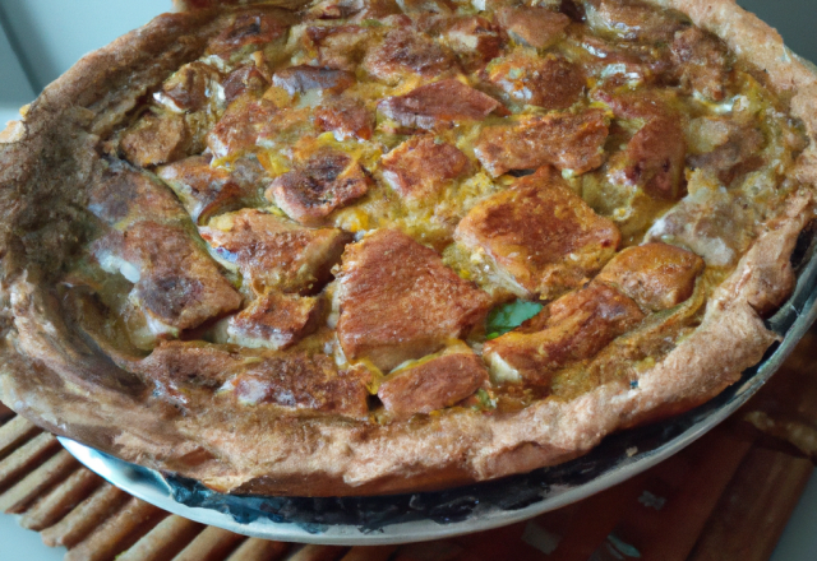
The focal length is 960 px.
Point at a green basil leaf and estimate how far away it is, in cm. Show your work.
Position in the image: (511, 316)
Edge pixels: (488, 328), (540, 304)
Apparent size = sqrt((540 - 488)^2 + (328 - 304)^2) = 57 px
True size ≈ 1.9 cm
Distance = focal length * true size / apparent size = 960 * 1.9 / 57 = 32.0 cm
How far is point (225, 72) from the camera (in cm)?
39.7
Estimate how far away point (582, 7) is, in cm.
41.1
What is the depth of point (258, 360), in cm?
30.5
